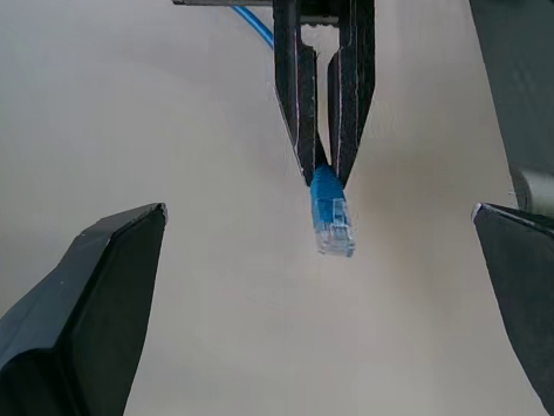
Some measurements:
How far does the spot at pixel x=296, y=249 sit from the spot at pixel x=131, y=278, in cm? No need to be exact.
about 11 cm
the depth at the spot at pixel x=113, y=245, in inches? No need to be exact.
about 3 in
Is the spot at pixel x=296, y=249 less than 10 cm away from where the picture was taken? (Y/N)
N
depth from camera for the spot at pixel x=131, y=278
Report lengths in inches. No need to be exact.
about 3 in
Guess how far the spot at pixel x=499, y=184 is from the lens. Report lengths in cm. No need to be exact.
about 21 cm
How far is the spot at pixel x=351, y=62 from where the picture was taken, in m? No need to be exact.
about 0.15 m
